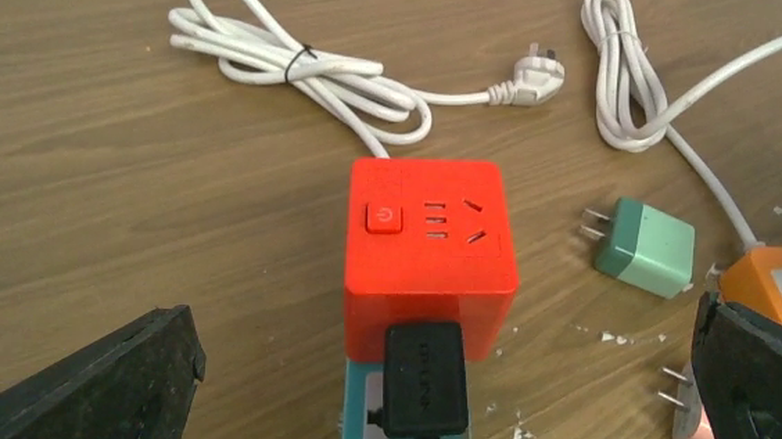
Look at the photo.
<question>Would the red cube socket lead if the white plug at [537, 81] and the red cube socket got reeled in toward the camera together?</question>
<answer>yes</answer>
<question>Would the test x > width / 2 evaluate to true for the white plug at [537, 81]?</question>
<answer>yes</answer>
